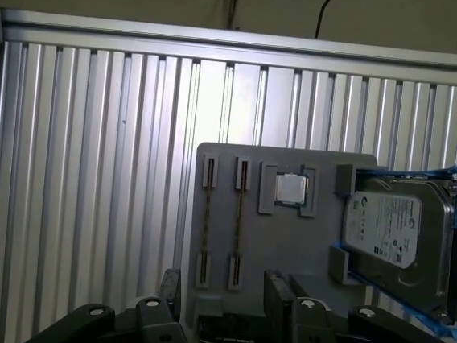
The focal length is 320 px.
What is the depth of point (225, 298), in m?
0.363
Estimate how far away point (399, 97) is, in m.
0.370
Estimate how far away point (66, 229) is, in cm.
36.6
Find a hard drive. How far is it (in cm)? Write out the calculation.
Pixel: (393, 225)
Opposite edges: (399, 175), (399, 300)
Size in pixels = 300 - 175 = 125 px
Real size ≈ 10.4 cm
Distance from the camera = focal length * real size / size in pixels = 320 * 10.4 / 125 = 26.6 cm
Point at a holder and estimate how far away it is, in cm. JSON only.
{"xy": [295, 240], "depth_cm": 36.2}
